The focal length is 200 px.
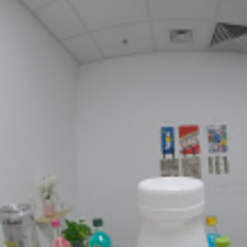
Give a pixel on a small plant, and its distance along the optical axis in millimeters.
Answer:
(75,232), 1291 millimeters

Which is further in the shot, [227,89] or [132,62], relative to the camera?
[132,62]

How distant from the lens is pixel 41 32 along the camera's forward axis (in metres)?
1.561

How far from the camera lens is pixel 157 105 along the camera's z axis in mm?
2077

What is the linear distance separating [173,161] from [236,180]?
69.5cm

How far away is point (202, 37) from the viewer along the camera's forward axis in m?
1.856

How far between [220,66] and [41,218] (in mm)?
2302

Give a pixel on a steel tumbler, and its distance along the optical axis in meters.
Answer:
(14, 230), 0.205 meters

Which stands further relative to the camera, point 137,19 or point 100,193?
point 100,193

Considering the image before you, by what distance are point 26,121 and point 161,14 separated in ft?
4.661

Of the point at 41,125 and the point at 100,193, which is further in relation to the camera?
the point at 100,193

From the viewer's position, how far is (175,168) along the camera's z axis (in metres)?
1.890

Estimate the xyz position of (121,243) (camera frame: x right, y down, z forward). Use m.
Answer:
(-0.075, 1.276, 1.866)

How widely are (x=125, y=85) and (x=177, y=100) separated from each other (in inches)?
23.74

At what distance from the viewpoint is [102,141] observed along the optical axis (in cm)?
213.2

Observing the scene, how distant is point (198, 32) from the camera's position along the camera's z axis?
1794 mm

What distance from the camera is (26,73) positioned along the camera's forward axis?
140.4 cm

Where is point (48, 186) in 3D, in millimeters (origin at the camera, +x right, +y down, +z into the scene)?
(-587, 439, 1383)

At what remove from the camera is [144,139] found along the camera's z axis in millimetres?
2031
